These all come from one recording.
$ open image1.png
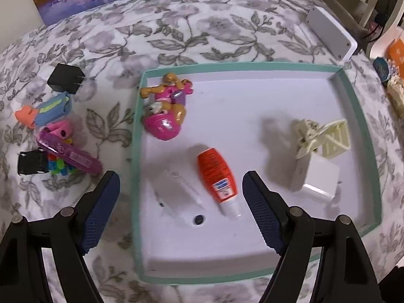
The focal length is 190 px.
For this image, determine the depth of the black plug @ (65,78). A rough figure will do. 24 centimeters
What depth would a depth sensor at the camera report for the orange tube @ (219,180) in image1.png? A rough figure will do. 17 centimeters
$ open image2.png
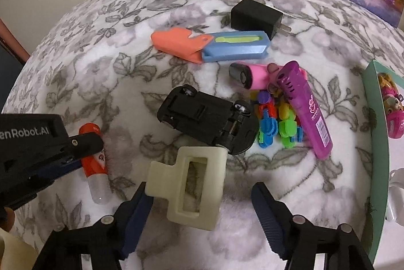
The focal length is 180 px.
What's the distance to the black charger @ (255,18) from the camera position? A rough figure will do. 15 centimeters
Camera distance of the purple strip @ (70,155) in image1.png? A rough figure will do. 19 centimeters
